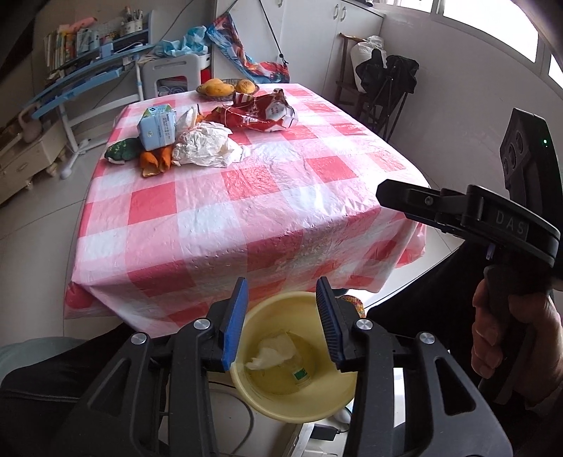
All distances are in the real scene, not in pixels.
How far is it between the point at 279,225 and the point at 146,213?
0.451 ft

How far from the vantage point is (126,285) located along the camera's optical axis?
0.517 feet

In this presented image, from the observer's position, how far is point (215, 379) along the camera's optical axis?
428 millimetres

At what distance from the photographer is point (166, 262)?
0.541 ft

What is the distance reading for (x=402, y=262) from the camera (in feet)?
1.41

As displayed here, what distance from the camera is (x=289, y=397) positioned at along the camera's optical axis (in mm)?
347

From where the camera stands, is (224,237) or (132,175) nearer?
(224,237)

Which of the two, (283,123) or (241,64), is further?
(241,64)

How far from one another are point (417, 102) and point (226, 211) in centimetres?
154.1

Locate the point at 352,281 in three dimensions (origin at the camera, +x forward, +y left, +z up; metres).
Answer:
(0.448, -0.157, -0.116)

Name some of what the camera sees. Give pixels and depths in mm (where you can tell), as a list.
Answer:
- yellow bucket (274, 394): 373 mm
- blue carton (157, 127): 217 mm
- blue desk (88, 77)
- red-and-white checked cloth (246, 211): 209 mm
- crumpled tissue (273, 353): 423 mm
- red snack bag (260, 113): 316 mm

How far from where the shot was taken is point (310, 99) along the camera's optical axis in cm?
46.0

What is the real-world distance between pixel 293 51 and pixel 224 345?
4.976 feet

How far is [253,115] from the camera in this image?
1.062ft

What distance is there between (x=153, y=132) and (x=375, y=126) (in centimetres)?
144.1

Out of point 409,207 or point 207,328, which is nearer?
point 207,328

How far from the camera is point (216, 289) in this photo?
23.5 cm

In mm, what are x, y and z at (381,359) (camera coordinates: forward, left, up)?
(55, -33, -42)
